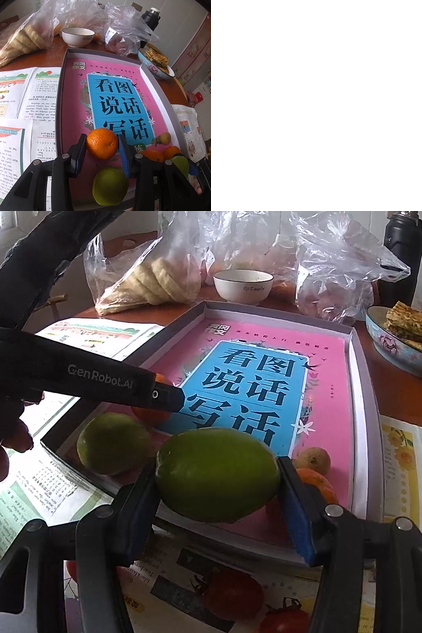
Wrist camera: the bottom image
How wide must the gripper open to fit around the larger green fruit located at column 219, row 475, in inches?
2.0

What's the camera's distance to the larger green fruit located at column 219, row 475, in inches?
3.6

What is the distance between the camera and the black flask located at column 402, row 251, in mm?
366

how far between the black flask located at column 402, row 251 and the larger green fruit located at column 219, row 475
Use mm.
596

